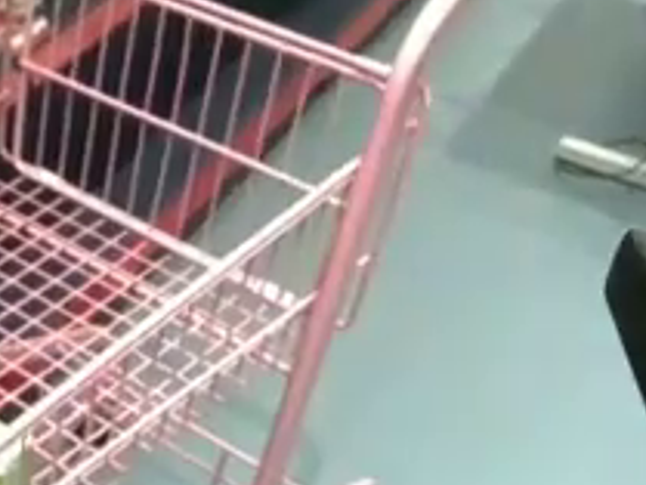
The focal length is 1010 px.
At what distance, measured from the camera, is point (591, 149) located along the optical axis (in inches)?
76.51

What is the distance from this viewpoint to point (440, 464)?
55.96 inches

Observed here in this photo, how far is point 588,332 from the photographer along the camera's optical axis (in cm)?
165.5

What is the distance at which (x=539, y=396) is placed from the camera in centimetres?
154.3

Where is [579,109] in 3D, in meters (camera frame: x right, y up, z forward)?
(0.480, 0.251, 2.107)

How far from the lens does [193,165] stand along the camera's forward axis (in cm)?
166.7

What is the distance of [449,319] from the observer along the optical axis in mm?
1631

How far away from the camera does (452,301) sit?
166.2cm

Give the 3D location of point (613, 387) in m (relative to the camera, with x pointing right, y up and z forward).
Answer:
(0.414, -0.219, 1.577)

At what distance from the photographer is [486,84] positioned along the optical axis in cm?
212.6

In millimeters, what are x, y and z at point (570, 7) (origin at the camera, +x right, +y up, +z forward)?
(523, 509, 2395)

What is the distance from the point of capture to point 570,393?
1558 mm
